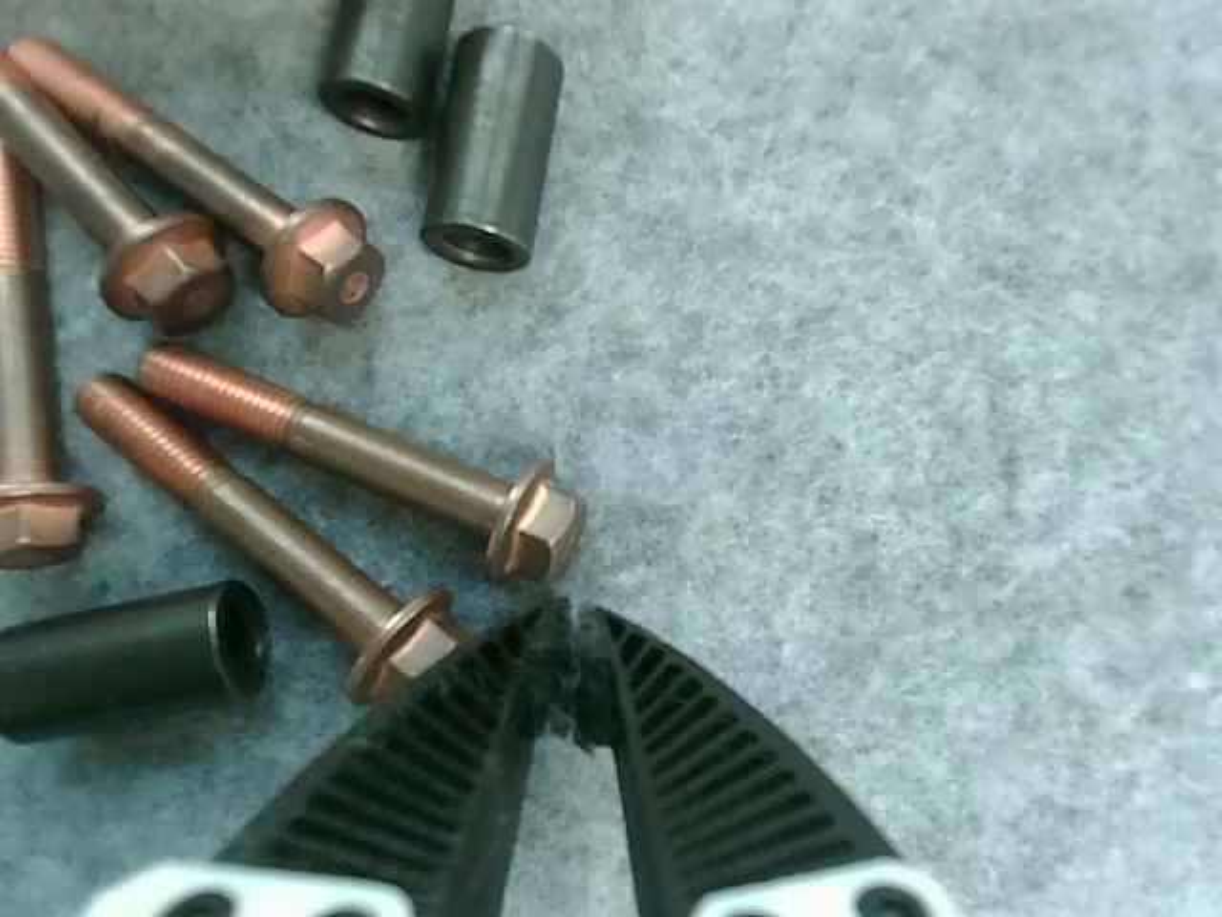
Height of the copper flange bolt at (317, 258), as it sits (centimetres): 1.6
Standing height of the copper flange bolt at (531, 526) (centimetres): 1.6
